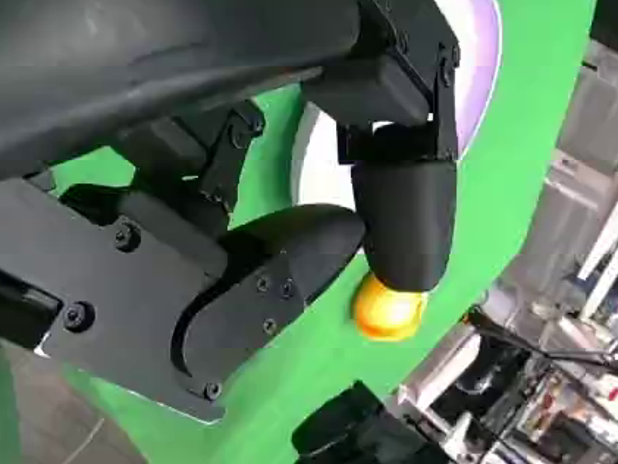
Need to know how much deeper the surface at [527, 43] is than the plate seen at [480, 60]. Give it in inches. Answer in JSON.
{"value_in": 4.0}
I'd like the distance from the camera to the roll seen at [386, 310]. Give it in inches. Answer in JSON.
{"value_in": 20.1}
The plate seen at [480, 60] from the surface at [558, 80], distance (inches)? Answer in JSON.
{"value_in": 10.8}
Going by depth from the camera, is the surface at [606, 179] the nearer one relative to the surface at [543, 285]? Answer in JSON.
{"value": true}
Please determine how far apart the roll seen at [386, 310] and the surface at [543, 285] are. Give it in inches. Answer in JSON.
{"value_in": 138.5}
Out of the surface at [608, 31] and the surface at [551, 115], which one is the farther away? Answer in JSON.
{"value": "surface at [608, 31]"}
